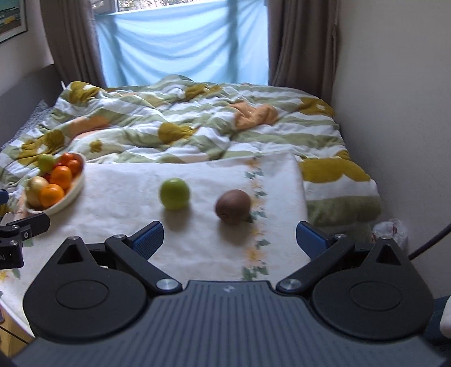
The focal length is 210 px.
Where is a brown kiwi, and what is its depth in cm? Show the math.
Location: (233, 207)
Opposite edges: (214, 207), (251, 207)
Size in pixels = 251 - 214 = 37 px
Actual size ≈ 5.4 cm
Depth = focal length · actual size / size in pixels = 210 · 5.4 / 37 = 30.6 cm
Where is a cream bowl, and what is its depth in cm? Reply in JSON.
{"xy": [74, 195], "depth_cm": 34.1}
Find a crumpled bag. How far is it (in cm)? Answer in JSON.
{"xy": [390, 230], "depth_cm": 52.8}
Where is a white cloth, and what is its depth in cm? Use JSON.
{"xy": [127, 192], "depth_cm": 36.6}
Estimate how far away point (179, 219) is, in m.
0.325
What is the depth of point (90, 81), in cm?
124.3
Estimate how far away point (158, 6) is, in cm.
105.8
